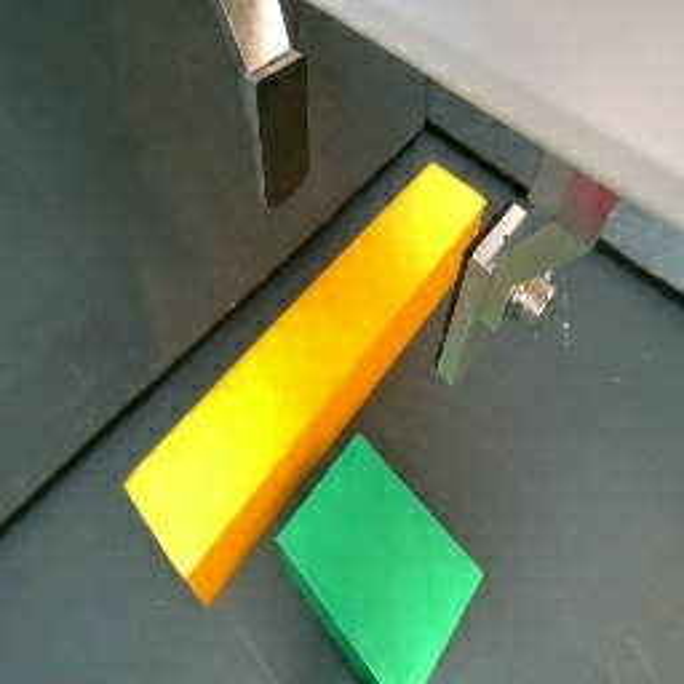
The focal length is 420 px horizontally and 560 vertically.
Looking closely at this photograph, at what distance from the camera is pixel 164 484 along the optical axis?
151 mm

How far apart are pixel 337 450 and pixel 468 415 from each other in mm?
67

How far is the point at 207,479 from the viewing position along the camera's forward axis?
0.153m

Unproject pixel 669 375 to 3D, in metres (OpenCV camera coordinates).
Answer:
(0.181, 0.012, 0.224)

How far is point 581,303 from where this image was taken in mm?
245

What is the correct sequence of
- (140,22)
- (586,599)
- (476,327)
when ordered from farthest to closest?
(140,22) > (586,599) > (476,327)

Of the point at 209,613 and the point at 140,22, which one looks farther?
the point at 140,22

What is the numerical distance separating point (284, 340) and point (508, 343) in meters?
0.128

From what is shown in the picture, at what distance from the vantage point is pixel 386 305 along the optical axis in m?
0.192

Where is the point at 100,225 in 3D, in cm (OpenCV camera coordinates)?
(-10.5, -4.0, 18.7)

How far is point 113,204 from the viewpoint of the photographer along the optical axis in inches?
7.49

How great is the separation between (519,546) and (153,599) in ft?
0.508

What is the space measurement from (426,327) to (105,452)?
0.169m

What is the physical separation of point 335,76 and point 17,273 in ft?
0.612

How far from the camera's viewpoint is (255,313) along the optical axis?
9.20 inches

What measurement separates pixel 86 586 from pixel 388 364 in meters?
0.152

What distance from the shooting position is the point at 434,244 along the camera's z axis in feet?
0.690

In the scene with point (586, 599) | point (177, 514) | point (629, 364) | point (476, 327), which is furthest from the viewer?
point (629, 364)

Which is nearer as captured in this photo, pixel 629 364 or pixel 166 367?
pixel 166 367

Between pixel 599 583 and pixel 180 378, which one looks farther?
pixel 180 378

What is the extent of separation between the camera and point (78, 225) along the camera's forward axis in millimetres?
183

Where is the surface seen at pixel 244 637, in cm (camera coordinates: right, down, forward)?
(-3.5, 8.6, 16.3)

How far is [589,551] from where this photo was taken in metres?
0.181
